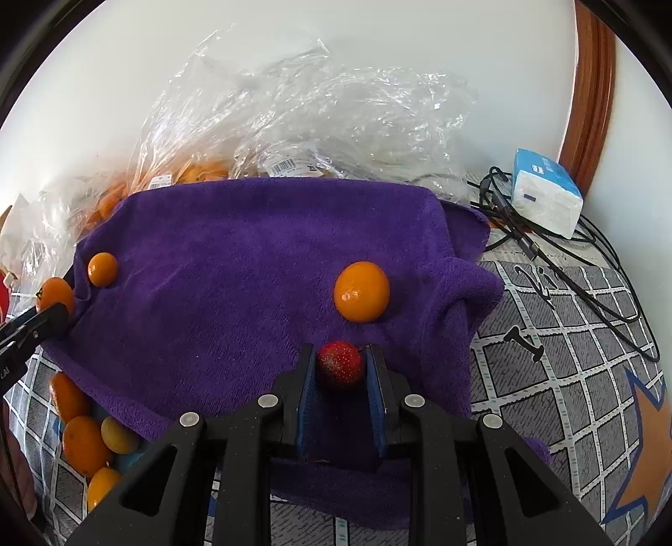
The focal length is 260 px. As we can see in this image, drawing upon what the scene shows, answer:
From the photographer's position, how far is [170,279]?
17.1 cm

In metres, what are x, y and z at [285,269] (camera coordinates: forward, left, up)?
(0.176, 0.038, 0.012)

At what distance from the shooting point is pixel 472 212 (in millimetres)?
188

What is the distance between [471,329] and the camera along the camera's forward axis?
0.379 feet

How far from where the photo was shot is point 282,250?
19.0 centimetres

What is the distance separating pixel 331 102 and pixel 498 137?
264 mm

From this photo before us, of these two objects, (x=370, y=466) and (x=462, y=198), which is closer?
(x=370, y=466)

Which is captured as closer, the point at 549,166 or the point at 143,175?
the point at 549,166

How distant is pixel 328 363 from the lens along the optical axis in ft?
0.36

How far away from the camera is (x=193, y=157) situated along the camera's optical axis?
0.26 metres

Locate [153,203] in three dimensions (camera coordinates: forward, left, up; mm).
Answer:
(218, 205, 90)

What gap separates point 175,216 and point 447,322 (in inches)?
10.18

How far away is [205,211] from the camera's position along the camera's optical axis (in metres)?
0.22

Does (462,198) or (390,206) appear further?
(462,198)

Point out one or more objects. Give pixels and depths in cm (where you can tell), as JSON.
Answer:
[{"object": "purple towel", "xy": [235, 261], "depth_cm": 18.4}, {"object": "red strawberry-looking fruit", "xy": [340, 364], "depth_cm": 10.9}, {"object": "checkered tablecloth", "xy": [558, 370]}]

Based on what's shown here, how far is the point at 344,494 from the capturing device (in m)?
0.07

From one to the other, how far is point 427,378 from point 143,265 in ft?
0.79

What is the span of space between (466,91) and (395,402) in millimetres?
313
